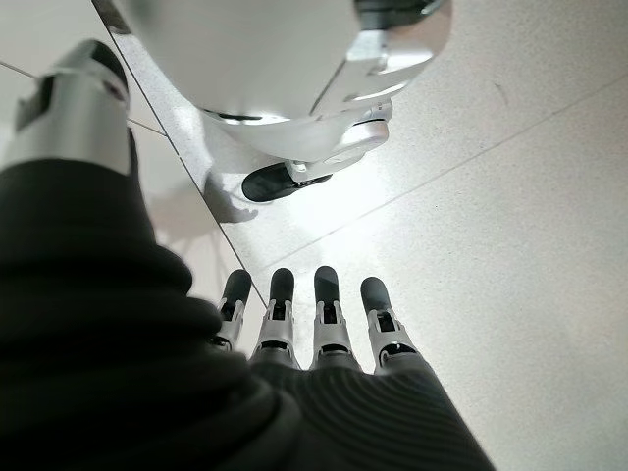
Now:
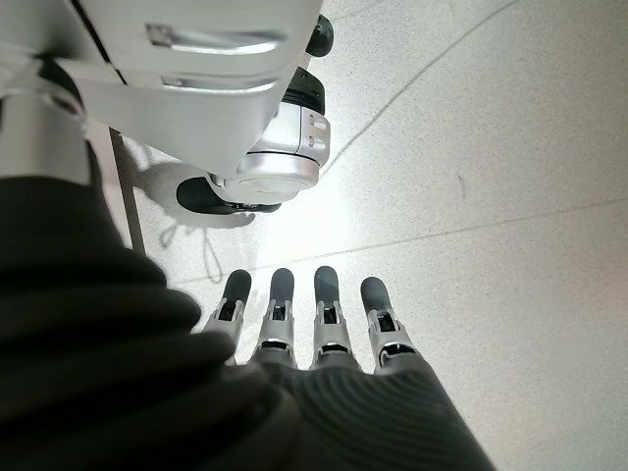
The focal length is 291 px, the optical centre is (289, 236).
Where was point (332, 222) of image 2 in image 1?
[385, 170]
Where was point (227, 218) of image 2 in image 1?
[291, 198]
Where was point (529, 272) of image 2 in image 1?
[590, 155]
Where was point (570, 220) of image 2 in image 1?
[617, 92]
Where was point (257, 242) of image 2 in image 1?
[323, 210]
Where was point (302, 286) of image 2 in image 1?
[374, 235]
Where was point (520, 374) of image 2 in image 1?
[603, 254]
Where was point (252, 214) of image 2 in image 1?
[312, 187]
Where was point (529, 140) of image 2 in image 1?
[556, 25]
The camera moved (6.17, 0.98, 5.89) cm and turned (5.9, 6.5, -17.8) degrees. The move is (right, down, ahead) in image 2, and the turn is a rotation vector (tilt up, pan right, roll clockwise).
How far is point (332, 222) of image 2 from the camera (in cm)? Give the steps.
Match in image 1: (385, 170)
Lens distortion: small
Without the rotation = (385, 170) rotated by (-5.9, -6.5, 17.8) degrees = (359, 228)
Parallax in x = 359 - 332 = 27 px
Pixels from centre = 359 - 289 = 70 px
Depth = (focal length · move right - pixels from centre · move ahead) / parallax = (291 · 6.17 - 70 · 5.89) / 27 = (1795.47 - 412.3) / 27 = 1383.17 / 27 = 51.2 cm
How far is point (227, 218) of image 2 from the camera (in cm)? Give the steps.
Match in image 1: (291, 198)
Lens distortion: small
Without the rotation = (291, 198) rotated by (-5.9, -6.5, 17.8) degrees = (265, 225)
Parallax in x = 265 - 227 = 38 px
Pixels from centre = 265 - 289 = -24 px
Depth = (focal length · move right - pixels from centre · move ahead) / parallax = (291 · 6.17 - (-24) · 5.89) / 38 = (1795.47 - (-141.36)) / 38 = 1936.83 / 38 = 51.0 cm
